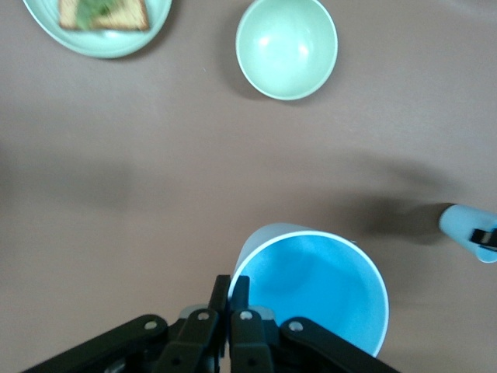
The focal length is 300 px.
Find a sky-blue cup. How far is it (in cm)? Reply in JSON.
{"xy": [311, 298], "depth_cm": 20.1}
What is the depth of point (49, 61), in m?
0.426
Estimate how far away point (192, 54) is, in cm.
43.8
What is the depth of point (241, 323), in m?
0.113
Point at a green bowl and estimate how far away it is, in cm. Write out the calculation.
Location: (287, 47)
Endpoints: (236, 50), (337, 50)
Size in pixels = 337 − 236 = 101 px
Real size ≈ 13.5 cm
Distance from the camera = focal length × real size ÷ size in pixels = 300 × 13.5 ÷ 101 = 40.1 cm
